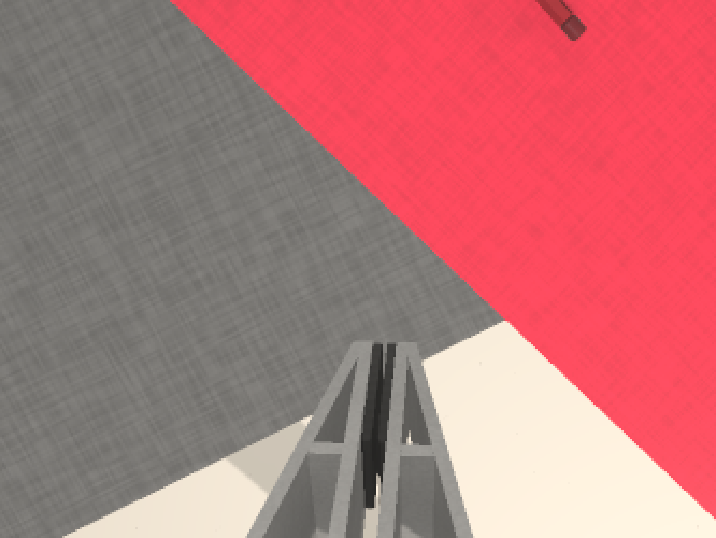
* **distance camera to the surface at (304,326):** 0.424 m.
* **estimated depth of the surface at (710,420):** 0.417 m.
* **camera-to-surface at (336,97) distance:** 0.412 m.
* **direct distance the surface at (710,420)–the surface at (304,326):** 0.216 m.
